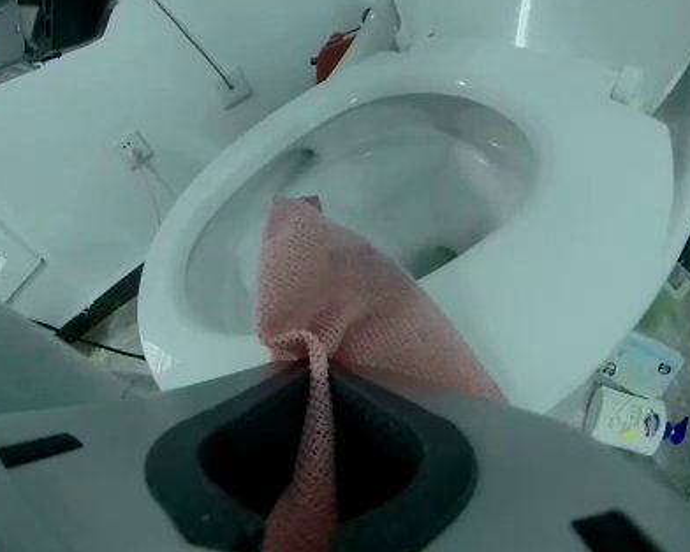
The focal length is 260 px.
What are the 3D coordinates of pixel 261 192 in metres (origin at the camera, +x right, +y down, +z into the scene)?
(-0.111, -0.110, 0.329)

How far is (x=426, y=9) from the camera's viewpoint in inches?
9.17

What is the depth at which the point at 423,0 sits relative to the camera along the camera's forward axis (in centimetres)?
22.6

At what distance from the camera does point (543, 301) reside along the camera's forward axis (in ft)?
0.361

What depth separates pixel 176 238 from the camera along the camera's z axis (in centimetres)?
21.5

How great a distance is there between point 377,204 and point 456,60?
0.684 ft

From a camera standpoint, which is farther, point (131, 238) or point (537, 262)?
point (131, 238)

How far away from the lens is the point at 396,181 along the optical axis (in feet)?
1.184

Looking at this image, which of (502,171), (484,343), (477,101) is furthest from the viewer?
(502,171)

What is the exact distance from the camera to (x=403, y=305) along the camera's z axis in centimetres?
12.2

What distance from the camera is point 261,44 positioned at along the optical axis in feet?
1.830

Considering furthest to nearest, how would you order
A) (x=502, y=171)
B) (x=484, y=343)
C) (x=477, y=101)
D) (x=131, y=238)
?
(x=131, y=238) > (x=502, y=171) > (x=477, y=101) > (x=484, y=343)

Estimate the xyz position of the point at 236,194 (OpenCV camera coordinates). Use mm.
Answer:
(-116, -86, 260)

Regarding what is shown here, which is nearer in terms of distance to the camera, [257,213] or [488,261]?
[488,261]

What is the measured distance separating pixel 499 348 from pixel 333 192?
0.299 m

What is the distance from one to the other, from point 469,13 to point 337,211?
0.301m

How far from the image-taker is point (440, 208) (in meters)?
0.371

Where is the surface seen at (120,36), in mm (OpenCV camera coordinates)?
(-559, -583, 357)

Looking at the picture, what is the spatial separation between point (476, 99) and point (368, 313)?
22.7cm

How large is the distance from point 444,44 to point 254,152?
0.259 m

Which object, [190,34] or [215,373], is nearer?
[215,373]

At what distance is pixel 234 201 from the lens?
10.84 inches

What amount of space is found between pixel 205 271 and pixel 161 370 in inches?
4.61
